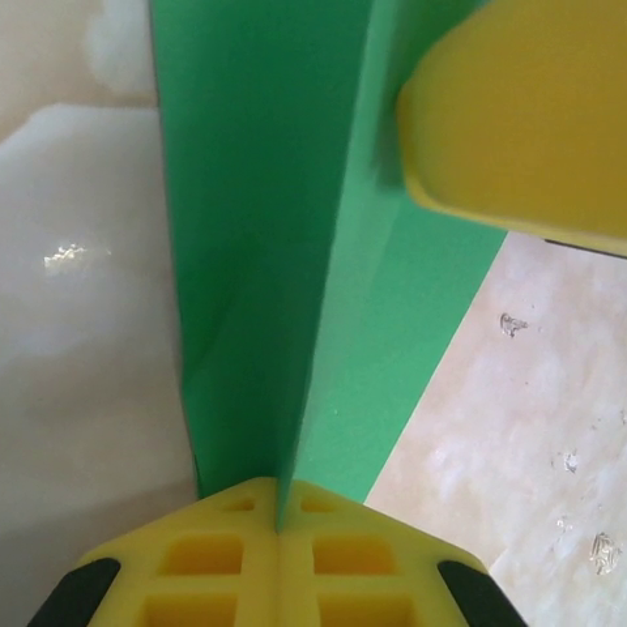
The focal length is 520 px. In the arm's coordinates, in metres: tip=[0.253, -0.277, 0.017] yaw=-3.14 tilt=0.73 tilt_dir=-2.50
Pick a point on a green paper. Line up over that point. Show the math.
Green paper: pixel (299, 329)
Where the gripper would land: (264, 497)
Error right in the picture ~ 0.002 m
Error up in the picture ~ 0.033 m
Picture right, in the arm's axes = (cos(yaw), sin(yaw)) = (cos(-3.14), sin(-3.14)) = (-1.000, -0.002)
Picture up, in the arm's axes = (-sin(yaw), cos(yaw)) = (0.002, -1.000)
Move = error right * picture right + error up * picture up = 0.002 * (-1.000, -0.002) + 0.033 * (0.002, -1.000) = (-0.002, -0.033) m
Goal = tip + move = (0.253, -0.277) + (-0.002, -0.033) = (0.251, -0.310) m
Distance to move = sqrt((-0.002)**2 + (-0.033)**2) = 0.033 m
Lined up before the move (within 0.02 m)? 0.033 >= 0.02, so no
